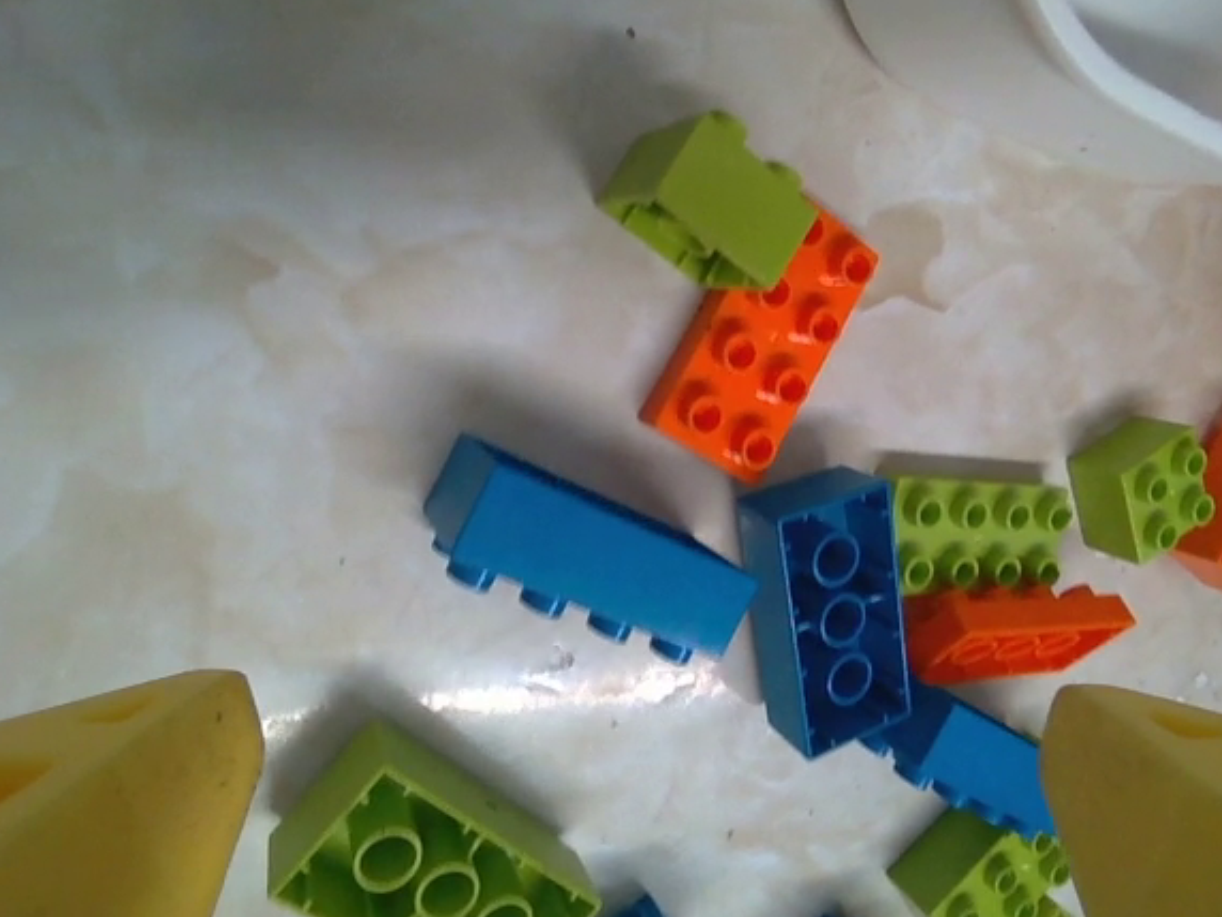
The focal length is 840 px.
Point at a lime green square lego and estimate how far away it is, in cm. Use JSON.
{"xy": [729, 214], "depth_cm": 16.1}
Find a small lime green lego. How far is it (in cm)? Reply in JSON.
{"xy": [1137, 482], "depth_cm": 23.9}
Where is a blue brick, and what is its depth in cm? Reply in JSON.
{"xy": [505, 518], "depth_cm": 15.3}
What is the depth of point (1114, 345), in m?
0.25
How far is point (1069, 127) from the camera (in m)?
0.18
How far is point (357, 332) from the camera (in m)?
0.17
